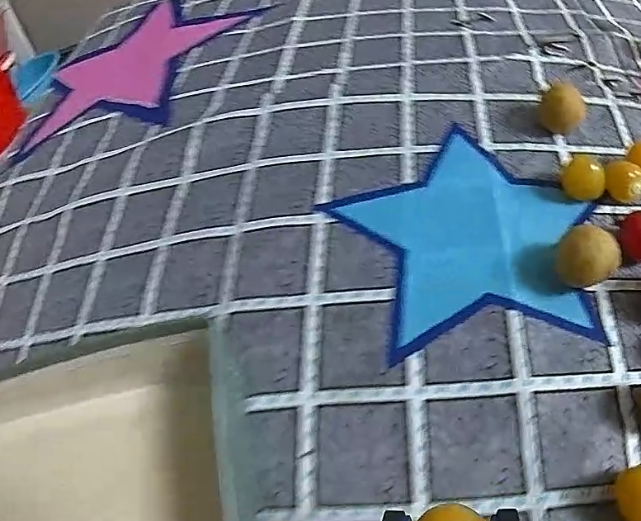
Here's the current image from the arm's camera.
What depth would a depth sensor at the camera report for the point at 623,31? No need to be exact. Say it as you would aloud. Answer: Three hundred five millimetres
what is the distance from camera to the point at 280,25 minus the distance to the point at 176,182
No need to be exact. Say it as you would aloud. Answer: Ninety-four millimetres
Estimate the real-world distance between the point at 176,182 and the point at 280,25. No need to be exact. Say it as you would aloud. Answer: One hundred seventy-two millimetres
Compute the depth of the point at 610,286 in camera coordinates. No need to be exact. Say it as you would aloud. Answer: One hundred eighty-six millimetres
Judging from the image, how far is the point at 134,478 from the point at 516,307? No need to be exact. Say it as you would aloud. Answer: One hundred sixty-four millimetres
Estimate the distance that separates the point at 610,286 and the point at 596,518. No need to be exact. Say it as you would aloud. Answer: Ninety-eight millimetres
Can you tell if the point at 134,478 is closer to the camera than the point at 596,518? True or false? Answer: False
